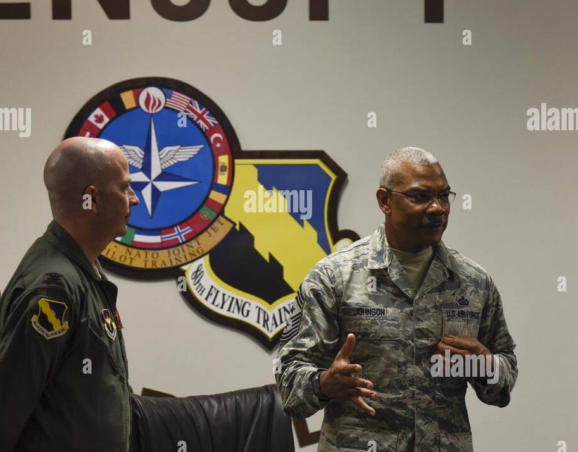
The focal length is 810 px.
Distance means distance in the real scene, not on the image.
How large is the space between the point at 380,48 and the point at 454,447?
2001 mm

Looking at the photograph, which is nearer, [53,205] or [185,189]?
[53,205]

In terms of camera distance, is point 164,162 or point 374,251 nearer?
point 374,251

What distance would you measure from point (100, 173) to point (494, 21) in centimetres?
233

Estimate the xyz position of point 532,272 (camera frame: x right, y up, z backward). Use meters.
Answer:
(1.12, -0.21, -3.75)

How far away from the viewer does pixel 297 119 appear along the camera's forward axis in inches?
144

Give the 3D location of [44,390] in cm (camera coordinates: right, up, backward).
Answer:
(-58, -39, -190)

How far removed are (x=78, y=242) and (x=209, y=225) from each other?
1.54 metres

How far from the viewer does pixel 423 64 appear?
372 centimetres

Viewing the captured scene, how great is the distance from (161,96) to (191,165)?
335mm

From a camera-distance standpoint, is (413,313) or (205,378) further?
(205,378)

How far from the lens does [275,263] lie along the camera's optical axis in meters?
3.64

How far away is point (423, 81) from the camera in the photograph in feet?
12.2

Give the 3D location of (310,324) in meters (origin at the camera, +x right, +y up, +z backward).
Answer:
(0.06, -0.29, -2.36)

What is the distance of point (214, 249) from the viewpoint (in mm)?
3622

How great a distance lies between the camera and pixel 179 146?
3627 mm

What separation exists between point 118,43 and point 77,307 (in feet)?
6.51

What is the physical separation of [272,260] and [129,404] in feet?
5.28

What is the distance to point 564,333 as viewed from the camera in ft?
12.3

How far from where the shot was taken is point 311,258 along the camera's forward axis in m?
3.65

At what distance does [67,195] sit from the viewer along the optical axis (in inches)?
82.0
